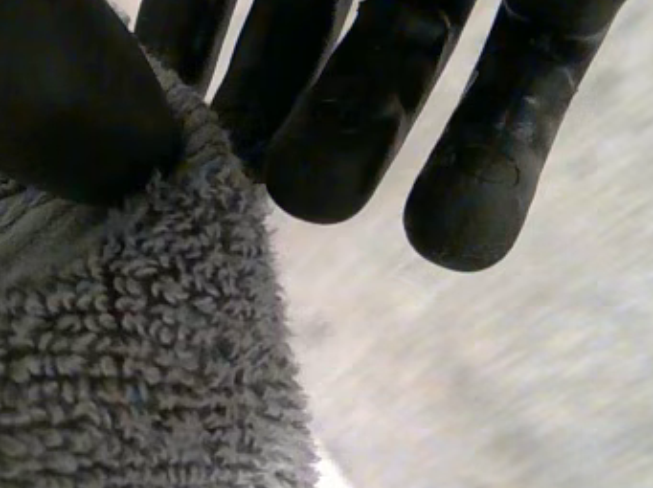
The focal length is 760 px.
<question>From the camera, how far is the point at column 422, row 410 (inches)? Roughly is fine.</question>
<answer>Roughly 28 in.</answer>
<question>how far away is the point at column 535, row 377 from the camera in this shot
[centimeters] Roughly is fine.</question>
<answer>Roughly 67 cm.</answer>
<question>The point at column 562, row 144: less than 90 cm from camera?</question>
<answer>Yes.</answer>
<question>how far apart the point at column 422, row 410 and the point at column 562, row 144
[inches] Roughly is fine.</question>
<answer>Roughly 10 in.</answer>
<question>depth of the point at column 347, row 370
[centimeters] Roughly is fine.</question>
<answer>Roughly 73 cm.</answer>
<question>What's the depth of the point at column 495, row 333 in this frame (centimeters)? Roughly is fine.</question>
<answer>Roughly 68 cm.</answer>
